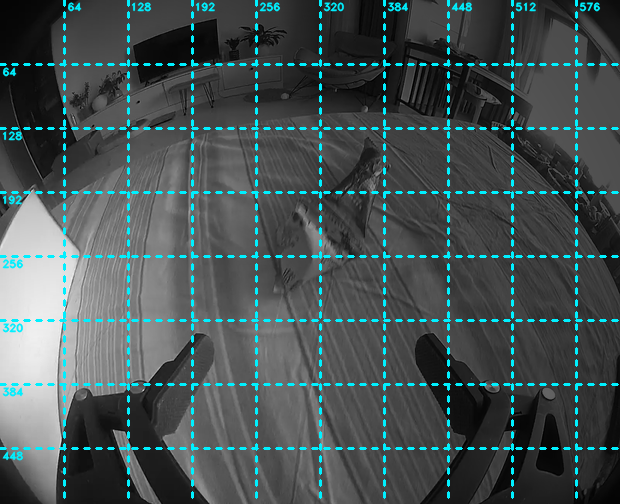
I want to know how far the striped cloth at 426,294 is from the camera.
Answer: About 15.4 cm from the camera.
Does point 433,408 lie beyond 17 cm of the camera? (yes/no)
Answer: No.
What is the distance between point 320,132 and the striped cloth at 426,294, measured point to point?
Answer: Just about 24.7 cm.
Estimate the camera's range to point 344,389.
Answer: The camera is 12.0 cm from point 344,389.
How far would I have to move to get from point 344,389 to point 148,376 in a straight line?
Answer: approx 12.3 cm
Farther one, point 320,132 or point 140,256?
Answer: I'd go with point 320,132.
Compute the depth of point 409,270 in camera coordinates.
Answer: It's about 16.5 cm away.
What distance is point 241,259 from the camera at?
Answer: About 16.6 cm from the camera.
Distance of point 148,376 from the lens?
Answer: Approximately 11.4 cm.
